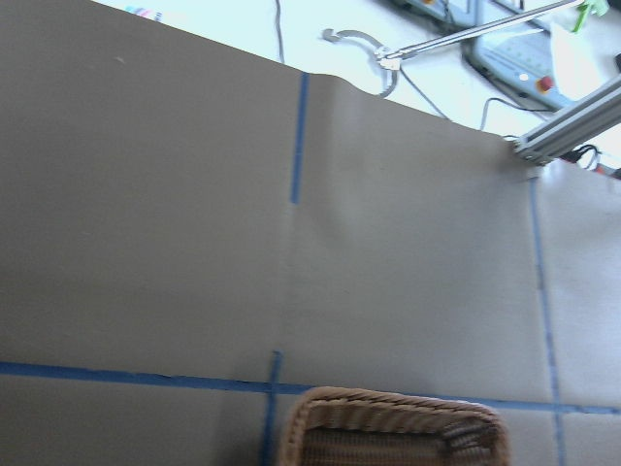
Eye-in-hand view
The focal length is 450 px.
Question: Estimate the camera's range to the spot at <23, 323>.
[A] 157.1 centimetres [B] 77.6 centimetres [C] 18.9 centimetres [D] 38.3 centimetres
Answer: [D] 38.3 centimetres

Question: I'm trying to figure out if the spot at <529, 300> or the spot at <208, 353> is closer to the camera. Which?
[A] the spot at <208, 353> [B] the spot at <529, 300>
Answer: [A] the spot at <208, 353>

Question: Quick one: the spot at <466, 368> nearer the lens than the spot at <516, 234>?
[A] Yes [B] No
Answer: [A] Yes

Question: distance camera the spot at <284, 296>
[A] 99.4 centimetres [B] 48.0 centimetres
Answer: [B] 48.0 centimetres

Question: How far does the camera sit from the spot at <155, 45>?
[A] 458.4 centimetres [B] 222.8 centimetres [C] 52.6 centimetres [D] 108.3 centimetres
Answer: [C] 52.6 centimetres

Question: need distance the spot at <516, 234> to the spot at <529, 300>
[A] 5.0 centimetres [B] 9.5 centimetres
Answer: [B] 9.5 centimetres

